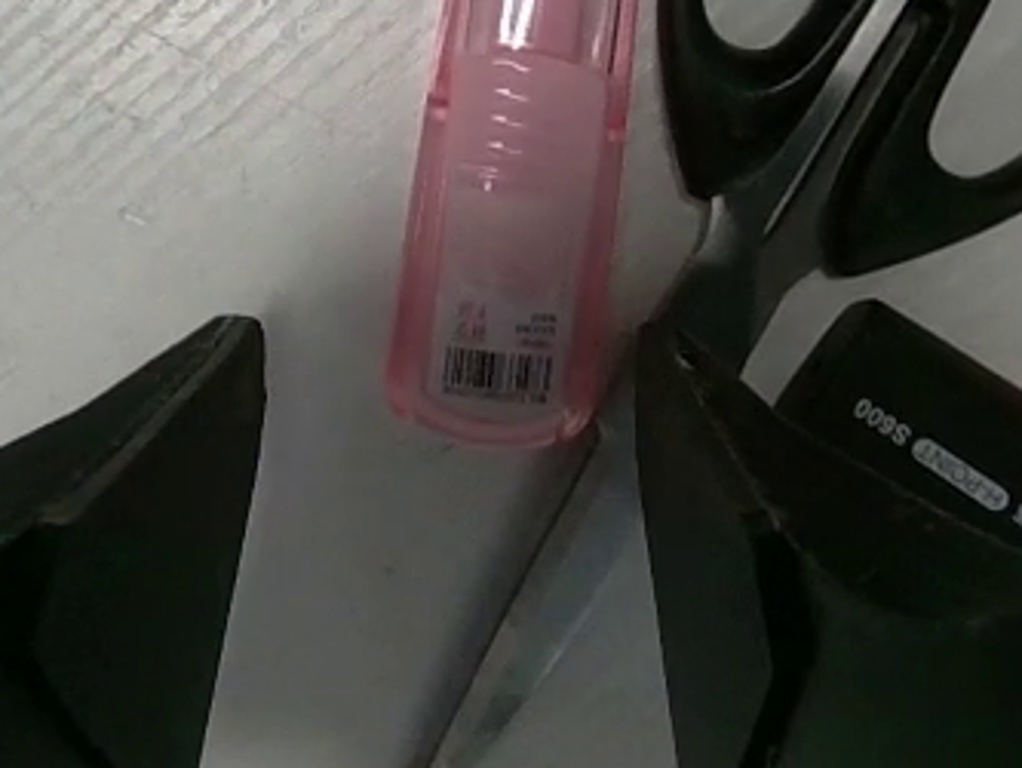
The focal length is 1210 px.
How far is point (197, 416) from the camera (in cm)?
11.9
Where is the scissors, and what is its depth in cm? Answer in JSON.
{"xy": [811, 170], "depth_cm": 15.5}
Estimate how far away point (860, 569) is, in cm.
7.4
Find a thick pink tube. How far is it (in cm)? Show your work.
Location: (514, 216)
Opposite edges: (430, 86), (629, 105)
Apparent size = √((629 − 430)² + (105 − 86)²) = 200 px
Physical size ≈ 2.5 cm
Distance from the camera = focal length × physical size / apparent size = 1210 × 2.5 / 200 = 15.1 cm
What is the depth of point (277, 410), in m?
0.16
